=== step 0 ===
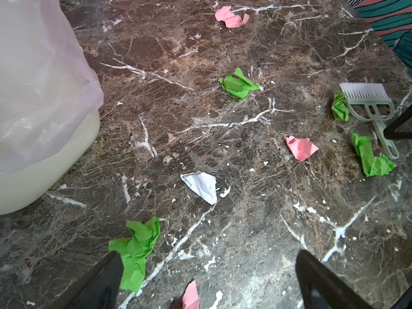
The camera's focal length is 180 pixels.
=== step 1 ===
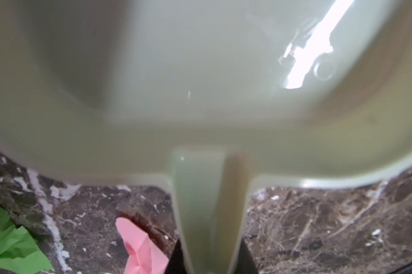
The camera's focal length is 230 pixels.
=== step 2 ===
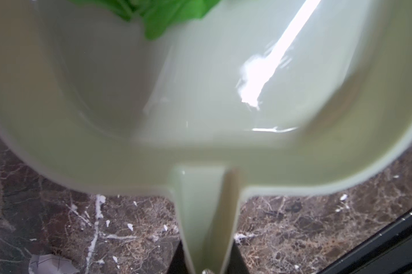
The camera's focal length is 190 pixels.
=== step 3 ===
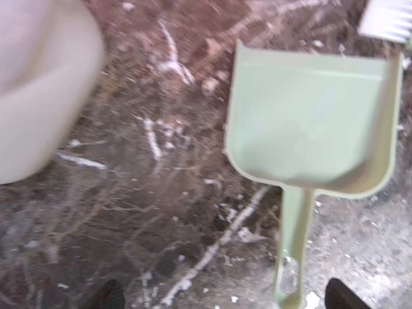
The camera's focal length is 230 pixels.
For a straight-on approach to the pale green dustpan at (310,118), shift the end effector 8 centimetres to the right and 3 centimetres up.
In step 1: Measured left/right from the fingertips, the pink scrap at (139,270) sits 4 centimetres to the left.
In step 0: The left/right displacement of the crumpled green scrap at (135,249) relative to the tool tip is 8 centimetres to the left.
